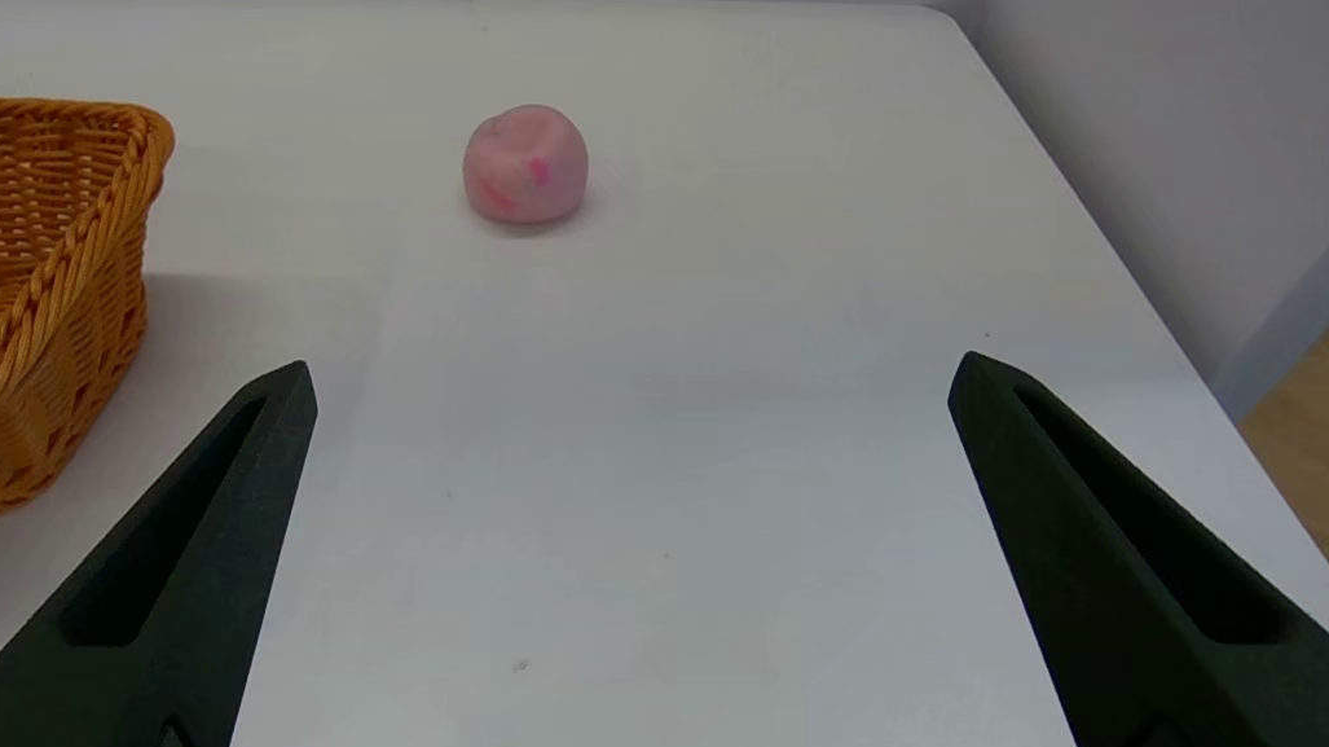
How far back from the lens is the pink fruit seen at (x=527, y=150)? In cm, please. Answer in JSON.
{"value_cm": 39.2}
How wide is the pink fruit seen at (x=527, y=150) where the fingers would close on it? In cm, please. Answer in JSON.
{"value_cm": 6.0}
